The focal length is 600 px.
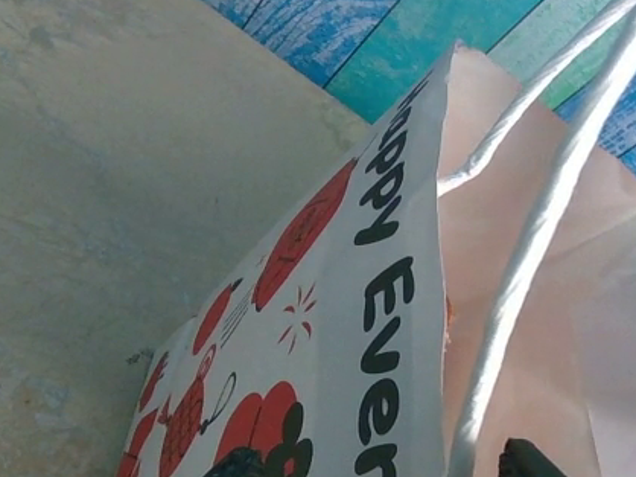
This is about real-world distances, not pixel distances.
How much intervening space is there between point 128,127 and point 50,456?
227mm

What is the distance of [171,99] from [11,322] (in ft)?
0.704

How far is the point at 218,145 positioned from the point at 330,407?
371 mm

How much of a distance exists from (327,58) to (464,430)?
0.538m

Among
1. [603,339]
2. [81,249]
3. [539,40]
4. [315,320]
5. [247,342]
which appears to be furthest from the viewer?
[539,40]

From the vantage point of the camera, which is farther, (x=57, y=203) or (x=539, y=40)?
(x=539, y=40)

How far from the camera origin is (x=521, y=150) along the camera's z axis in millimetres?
206

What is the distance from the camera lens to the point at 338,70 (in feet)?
1.962

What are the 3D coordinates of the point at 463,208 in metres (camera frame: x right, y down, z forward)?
(0.058, -0.012, 0.232)

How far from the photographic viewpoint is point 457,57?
0.173 metres

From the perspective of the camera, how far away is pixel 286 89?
1.841 ft

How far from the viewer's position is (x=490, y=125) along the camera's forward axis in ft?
0.638

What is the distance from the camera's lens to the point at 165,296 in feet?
1.259

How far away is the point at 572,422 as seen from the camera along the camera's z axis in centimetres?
21.1

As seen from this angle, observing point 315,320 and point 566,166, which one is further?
point 315,320

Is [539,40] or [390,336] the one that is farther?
[539,40]

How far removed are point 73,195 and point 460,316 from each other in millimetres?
249

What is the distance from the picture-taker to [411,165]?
5.91 inches

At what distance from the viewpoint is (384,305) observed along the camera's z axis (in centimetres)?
13.0

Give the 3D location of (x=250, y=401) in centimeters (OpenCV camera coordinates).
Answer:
(-1.9, 4.7, 17.3)

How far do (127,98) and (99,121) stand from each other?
1.31 inches

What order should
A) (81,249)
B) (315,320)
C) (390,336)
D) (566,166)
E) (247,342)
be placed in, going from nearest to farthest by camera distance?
(566,166)
(390,336)
(315,320)
(247,342)
(81,249)

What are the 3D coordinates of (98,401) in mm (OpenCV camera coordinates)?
(-118, 88, 329)
